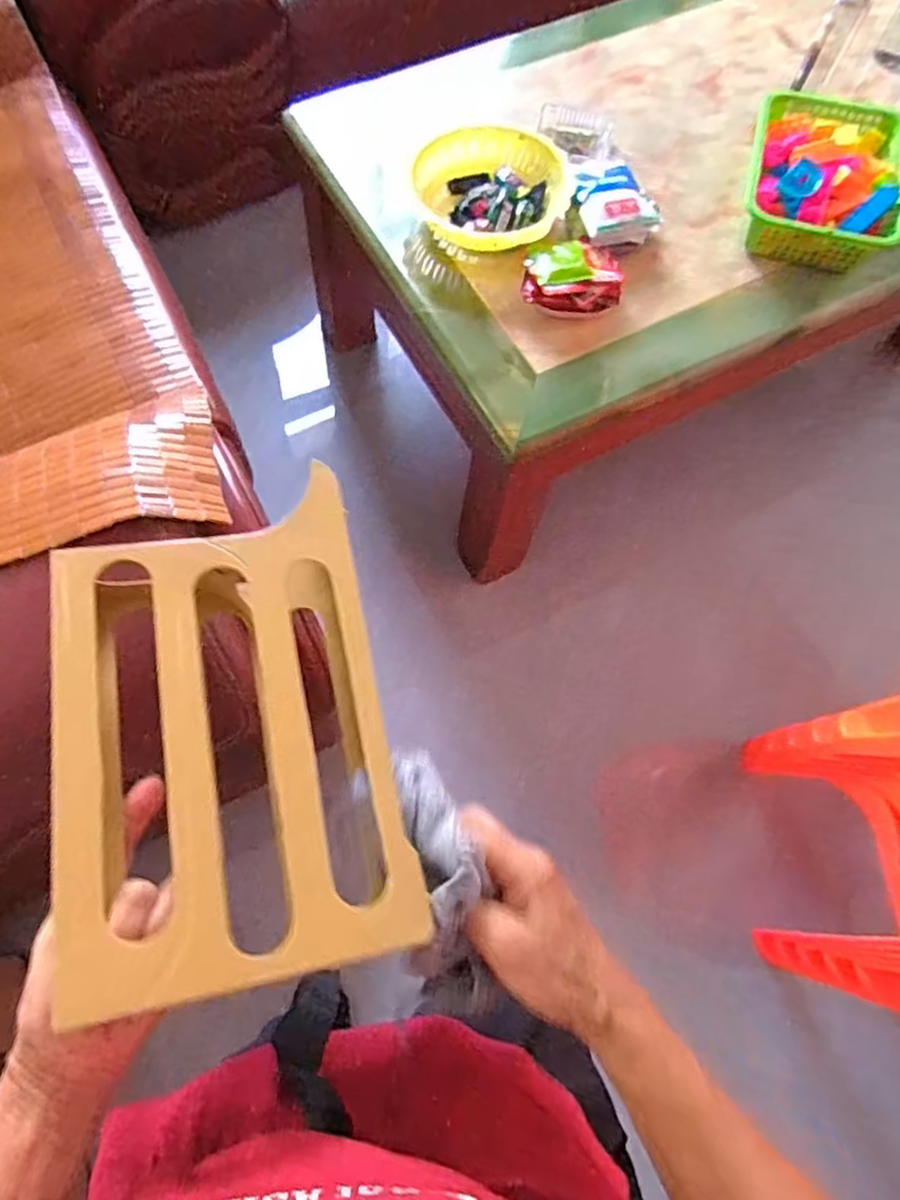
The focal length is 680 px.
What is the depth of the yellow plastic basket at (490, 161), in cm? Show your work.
Edges: (410, 188), (572, 188)
True size ≈ 24.8 cm
Apparent size = 572 - 410 = 162 px
Depth = focal length * true size / apparent size = 680 * 24.8 / 162 = 104.1 cm
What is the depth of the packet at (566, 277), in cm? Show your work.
Edges: (522, 277), (623, 277)
True size ≈ 14.4 cm
Apparent size = 623 - 522 = 101 px
Depth = focal length * true size / apparent size = 680 * 14.4 / 101 = 97.0 cm
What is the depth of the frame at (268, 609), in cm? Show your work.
Edges: (150, 543), (247, 989)
True size ≈ 24.4 cm
Apparent size = sqrt((247 - 150)^2 + (989 - 543)^2) = 456 px
Depth = focal length * true size / apparent size = 680 * 24.4 / 456 = 36.4 cm
